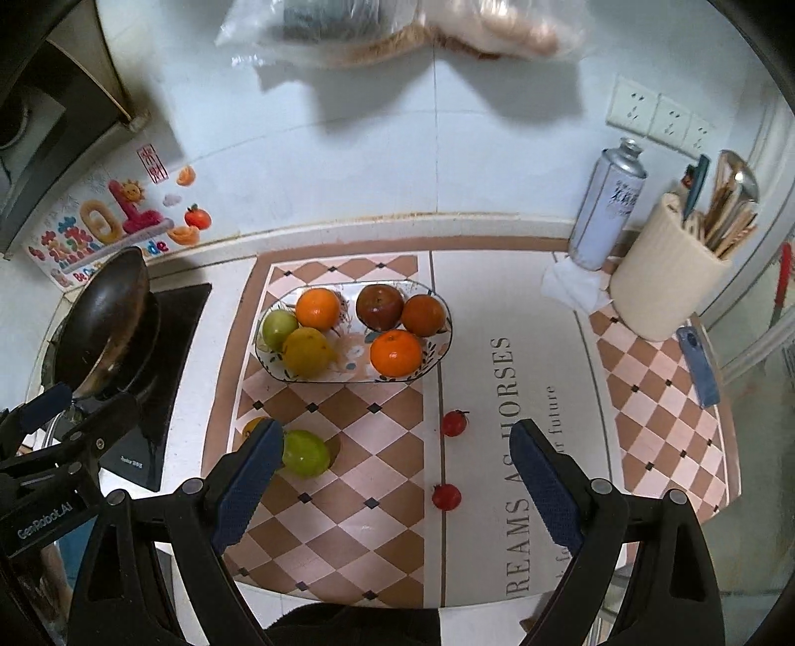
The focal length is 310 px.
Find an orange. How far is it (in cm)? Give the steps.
Location: (396, 353)
Edges: (369, 353), (422, 353)
Span in the image = 422 - 369 = 53 px
Real span ~ 6.2 cm
Distance = focal length * real span / span in the image = 310 * 6.2 / 53 = 36.3 cm
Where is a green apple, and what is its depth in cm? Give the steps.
Location: (279, 324)
Edges: (265, 344), (289, 311)
Span in the image = sqrt((289 - 265)**2 + (344 - 311)**2) = 41 px
Real span ~ 5.6 cm
Distance = focal length * real span / span in the image = 310 * 5.6 / 41 = 42.3 cm
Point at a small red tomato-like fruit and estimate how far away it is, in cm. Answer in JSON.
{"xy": [445, 496], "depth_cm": 30.1}
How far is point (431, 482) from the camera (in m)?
0.331
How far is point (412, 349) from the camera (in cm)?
36.0
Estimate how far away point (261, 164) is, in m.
0.393
